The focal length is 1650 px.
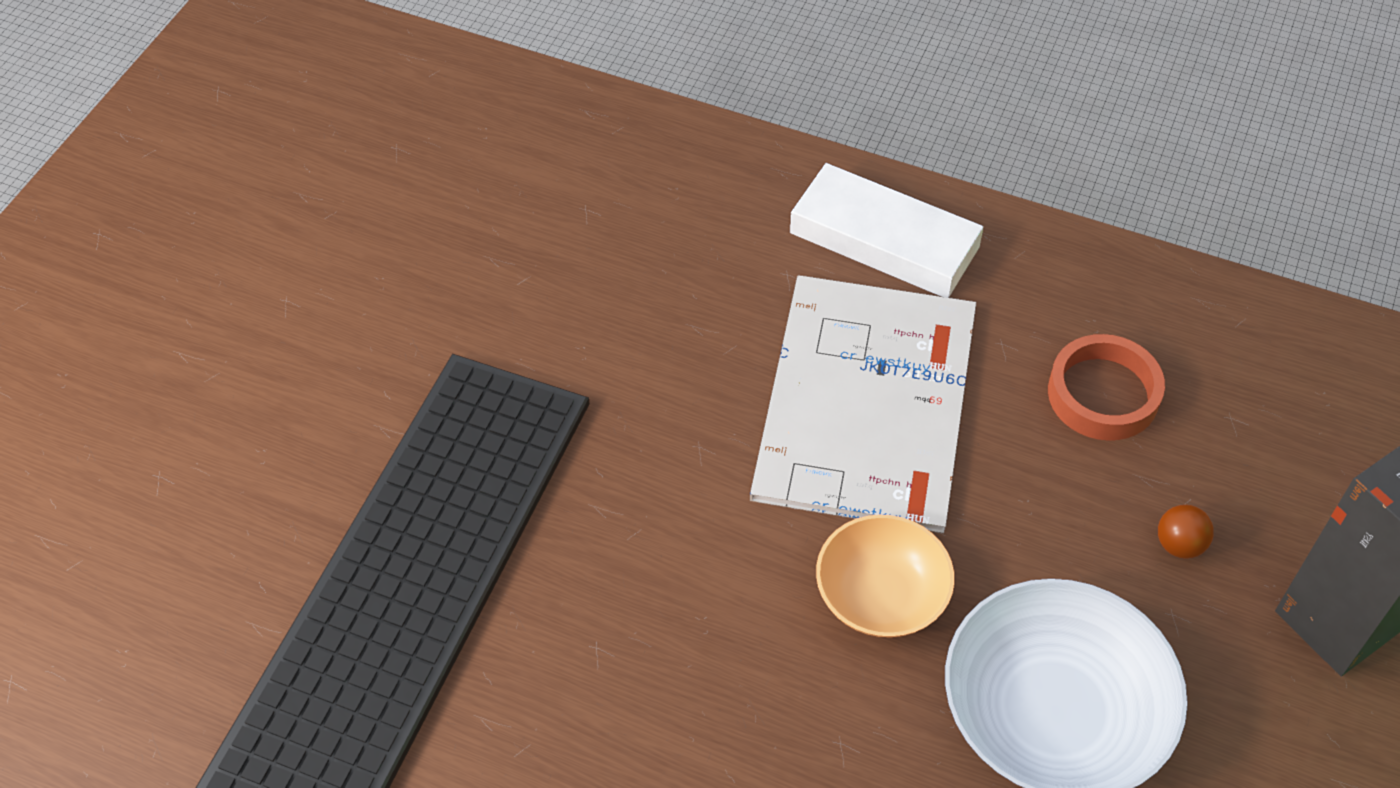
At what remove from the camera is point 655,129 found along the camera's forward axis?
63.05 inches

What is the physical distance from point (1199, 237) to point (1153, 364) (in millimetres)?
1164

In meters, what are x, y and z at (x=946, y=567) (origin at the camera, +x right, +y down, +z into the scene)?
(0.193, 0.136, 1.290)

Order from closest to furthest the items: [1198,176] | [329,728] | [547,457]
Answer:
[329,728] → [547,457] → [1198,176]

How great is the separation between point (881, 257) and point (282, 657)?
622 millimetres

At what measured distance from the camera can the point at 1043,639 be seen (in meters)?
1.275

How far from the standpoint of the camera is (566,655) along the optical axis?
128.1 centimetres

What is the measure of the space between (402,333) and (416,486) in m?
0.174

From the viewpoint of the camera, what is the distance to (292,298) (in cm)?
148.6

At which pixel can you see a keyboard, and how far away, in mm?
(402,587), 1297 mm

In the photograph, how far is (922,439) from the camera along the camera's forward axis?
1379 mm

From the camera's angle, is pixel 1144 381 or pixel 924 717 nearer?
pixel 924 717

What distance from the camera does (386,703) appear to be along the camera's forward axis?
4.076 ft

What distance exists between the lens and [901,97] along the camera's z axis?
266.3 centimetres

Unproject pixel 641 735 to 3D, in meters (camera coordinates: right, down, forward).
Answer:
(-0.044, 0.258, 1.242)

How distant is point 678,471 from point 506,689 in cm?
23.6

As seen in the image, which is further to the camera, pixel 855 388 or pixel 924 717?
pixel 855 388

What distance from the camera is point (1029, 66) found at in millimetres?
2701
